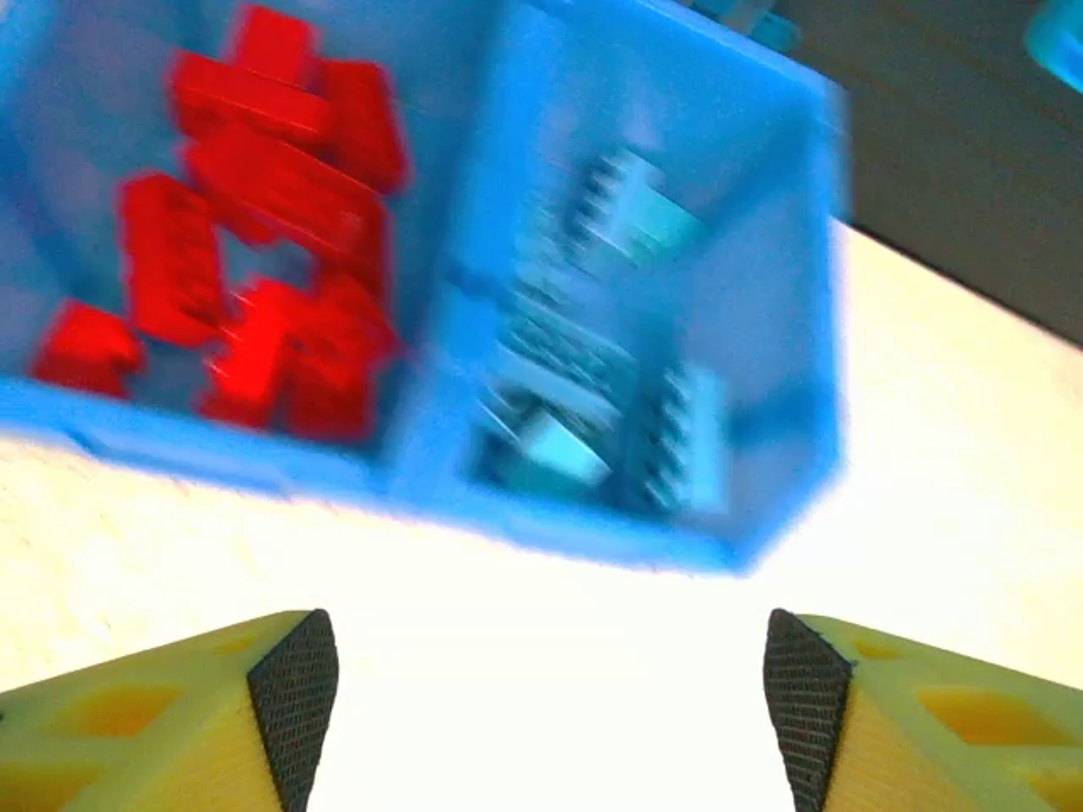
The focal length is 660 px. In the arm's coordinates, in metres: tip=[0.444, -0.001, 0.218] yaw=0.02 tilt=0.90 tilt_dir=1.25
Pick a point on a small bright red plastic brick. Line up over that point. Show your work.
Small bright red plastic brick: at (88, 354)
Where the gripper would land: (358, 645)
Error right in the picture ≈ -0.112 m
Error up in the picture ≈ 0.098 m
Picture right, in the arm's axes = (cos(yaw), sin(yaw)) = (cos(0.02), sin(0.02)) = (1.000, 0.020)
Picture up, in the arm's axes = (-sin(yaw), cos(yaw)) = (-0.020, 1.000)
Move = error right × picture right + error up × picture up = -0.112 × (1.000, 0.020) + 0.098 × (-0.020, 1.000) = (-0.114, 0.096) m
New position = tip + move = (0.444, -0.001) + (-0.114, 0.096) = (0.330, 0.095) m
Length of the move = √((-0.114)² + 0.096²) = 0.149 m
Lined up before the move (within 0.02 m)? 0.149 ≥ 0.02, so no
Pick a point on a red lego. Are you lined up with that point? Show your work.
Red lego: at (171, 244)
Where the gripper would land: (358, 645)
Error right in the picture ≈ -0.094 m
Error up in the picture ≈ 0.149 m
Picture right, in the arm's axes = (cos(yaw), sin(yaw)) = (cos(0.02), sin(0.02)) = (1.000, 0.020)
Picture up, in the arm's axes = (-sin(yaw), cos(yaw)) = (-0.020, 1.000)
Move = error right × picture right + error up × picture up = -0.094 × (1.000, 0.020) + 0.149 × (-0.020, 1.000) = (-0.097, 0.147) m
New position = tip + move = (0.444, -0.001) + (-0.097, 0.147) = (0.347, 0.146) m
Length of the move = √((-0.097)² + 0.147²) = 0.176 m
Lined up (within 0.02 m)? 0.176 ≥ 0.02, so no
